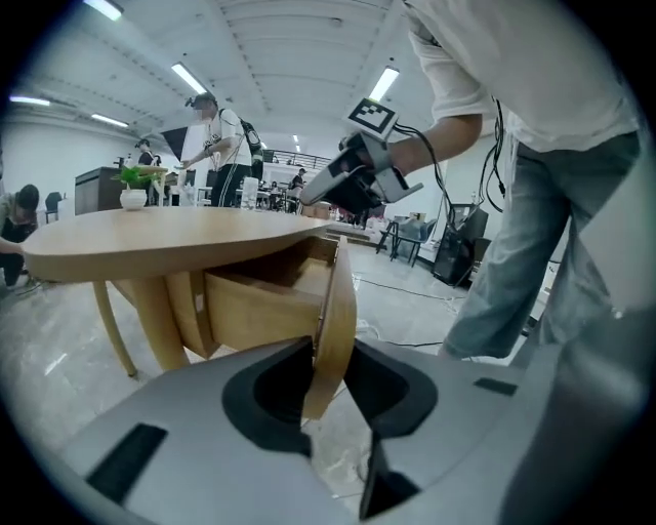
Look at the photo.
When the point at 416,309 and the point at 425,346 are compared by distance to the camera, the closer is the point at 425,346.
The camera sees the point at 452,320 at a depth of 96.9 cm.
Checking the point at 192,253 against the point at 440,301, the one with less depth is the point at 192,253.
The z-distance from the camera to the point at 457,213 is 173.3 cm.
The camera is separated from the point at 429,335 by 76.9 cm.
The distance separating the point at 452,320 and the point at 425,346 is roughly 53.5 cm.
